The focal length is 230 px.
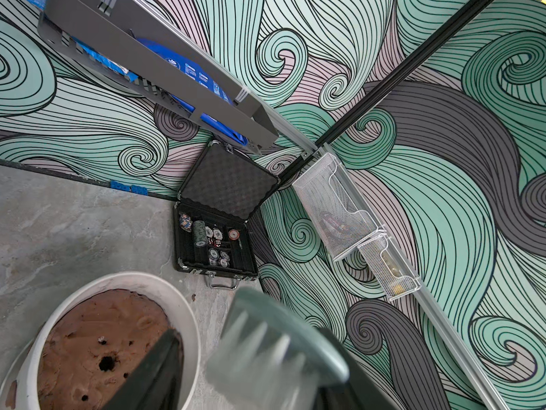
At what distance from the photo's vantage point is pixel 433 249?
0.637 meters

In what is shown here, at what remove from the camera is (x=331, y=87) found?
0.683m

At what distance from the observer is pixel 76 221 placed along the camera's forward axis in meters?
0.455

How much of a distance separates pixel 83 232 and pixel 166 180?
264mm

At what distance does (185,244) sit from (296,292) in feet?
1.410

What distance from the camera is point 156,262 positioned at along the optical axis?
54.3 cm

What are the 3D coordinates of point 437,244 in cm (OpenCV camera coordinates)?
(41.3, 9.5, 63.4)

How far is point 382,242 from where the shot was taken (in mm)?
616

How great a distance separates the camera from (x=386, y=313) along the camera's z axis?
66.7 centimetres

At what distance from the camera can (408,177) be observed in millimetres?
689

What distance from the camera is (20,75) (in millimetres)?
354

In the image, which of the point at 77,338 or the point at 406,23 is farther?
the point at 406,23

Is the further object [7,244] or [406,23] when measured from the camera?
[406,23]

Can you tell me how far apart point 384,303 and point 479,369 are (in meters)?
0.204

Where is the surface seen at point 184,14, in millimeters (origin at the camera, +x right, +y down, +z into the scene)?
(-163, -325, 406)

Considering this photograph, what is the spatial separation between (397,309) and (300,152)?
530mm

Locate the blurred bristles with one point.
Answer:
(254, 352)
